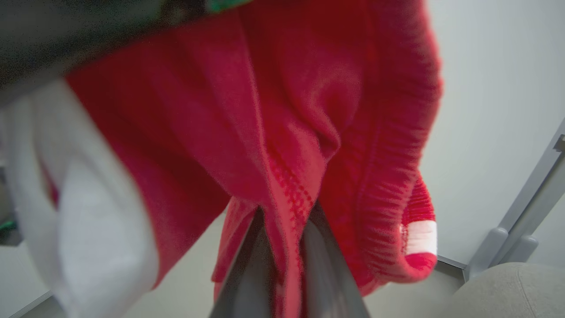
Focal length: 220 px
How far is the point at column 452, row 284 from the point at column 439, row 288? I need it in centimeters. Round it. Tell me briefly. 5cm or so.
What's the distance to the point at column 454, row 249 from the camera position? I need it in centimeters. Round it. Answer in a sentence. It's roughly 62cm from the lens.
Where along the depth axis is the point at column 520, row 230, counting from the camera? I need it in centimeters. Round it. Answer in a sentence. I'd estimate 52cm.
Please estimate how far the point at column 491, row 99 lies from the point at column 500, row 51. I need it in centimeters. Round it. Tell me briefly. Close to 10cm.
